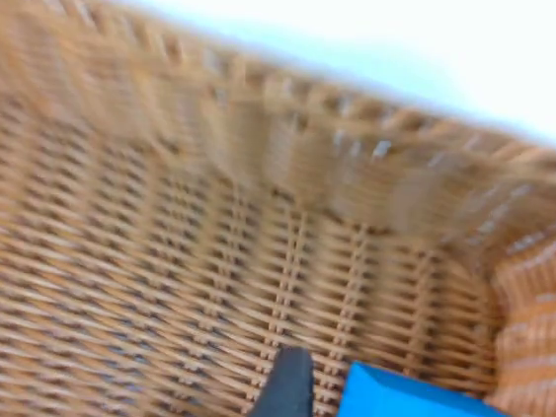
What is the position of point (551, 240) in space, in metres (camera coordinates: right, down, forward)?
(0.095, 0.011, 0.209)

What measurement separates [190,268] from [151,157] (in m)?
0.046

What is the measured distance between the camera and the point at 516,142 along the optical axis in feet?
0.600

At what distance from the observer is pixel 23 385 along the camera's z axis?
227 mm

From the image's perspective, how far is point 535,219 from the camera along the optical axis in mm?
207

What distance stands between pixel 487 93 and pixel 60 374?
19.8cm

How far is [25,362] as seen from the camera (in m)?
0.227

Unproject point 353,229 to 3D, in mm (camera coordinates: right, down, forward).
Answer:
(30, 8, 236)

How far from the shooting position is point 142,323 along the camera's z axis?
0.229 metres

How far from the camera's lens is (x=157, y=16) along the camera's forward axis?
18.1 cm

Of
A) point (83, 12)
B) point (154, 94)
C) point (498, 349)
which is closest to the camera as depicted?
point (83, 12)

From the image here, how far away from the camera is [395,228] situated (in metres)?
0.235

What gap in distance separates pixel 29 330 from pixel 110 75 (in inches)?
3.98

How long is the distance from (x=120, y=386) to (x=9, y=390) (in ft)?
0.134

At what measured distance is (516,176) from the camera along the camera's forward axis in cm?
18.7

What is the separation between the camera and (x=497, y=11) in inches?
9.72

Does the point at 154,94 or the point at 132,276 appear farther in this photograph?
the point at 132,276

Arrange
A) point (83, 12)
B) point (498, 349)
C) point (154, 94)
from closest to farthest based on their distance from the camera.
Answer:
point (83, 12)
point (154, 94)
point (498, 349)

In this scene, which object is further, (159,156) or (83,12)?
(159,156)

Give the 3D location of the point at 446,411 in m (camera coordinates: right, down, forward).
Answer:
(0.050, 0.061, 0.178)

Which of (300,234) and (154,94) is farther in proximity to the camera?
(300,234)

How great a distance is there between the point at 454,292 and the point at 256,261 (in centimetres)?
7.8

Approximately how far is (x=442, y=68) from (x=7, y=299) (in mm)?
191
